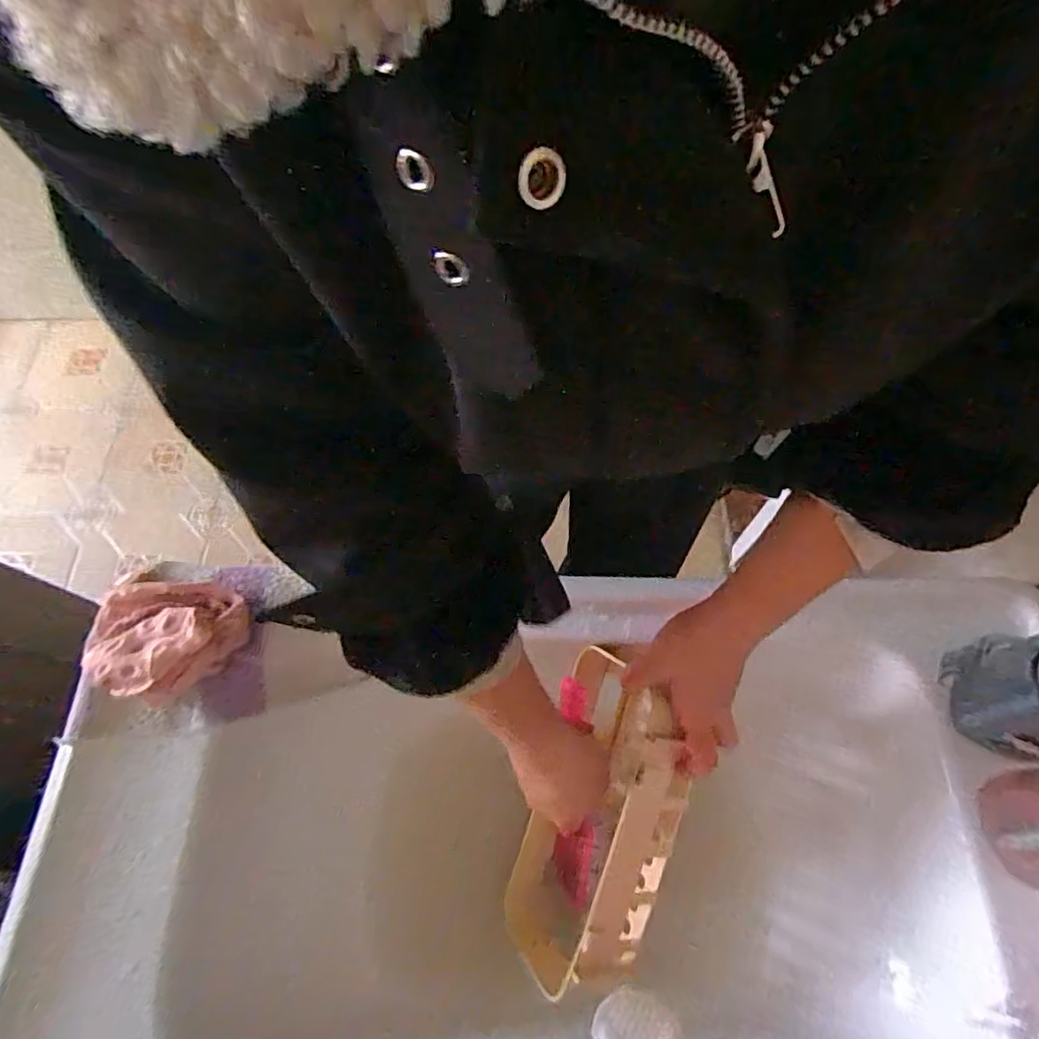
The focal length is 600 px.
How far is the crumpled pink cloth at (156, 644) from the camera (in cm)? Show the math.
Endpoints: (88, 636), (249, 636)
Actual span ≈ 12.8 cm
Apparent span = 249 - 88 = 161 px
Distance from the camera = focal length × actual span / apparent span = 600 × 12.8 / 161 = 47.7 cm
